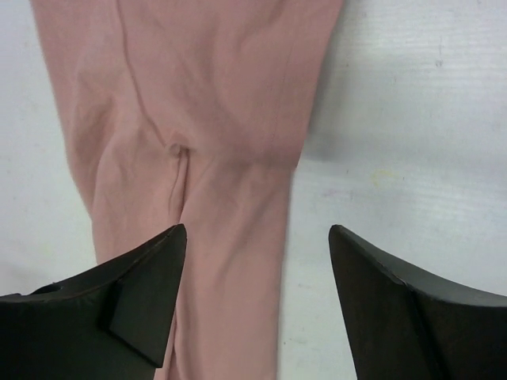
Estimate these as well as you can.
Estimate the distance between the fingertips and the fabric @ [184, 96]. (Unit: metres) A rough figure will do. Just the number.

0.13

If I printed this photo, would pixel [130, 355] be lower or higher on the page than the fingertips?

lower

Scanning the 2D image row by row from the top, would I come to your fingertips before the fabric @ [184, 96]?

no

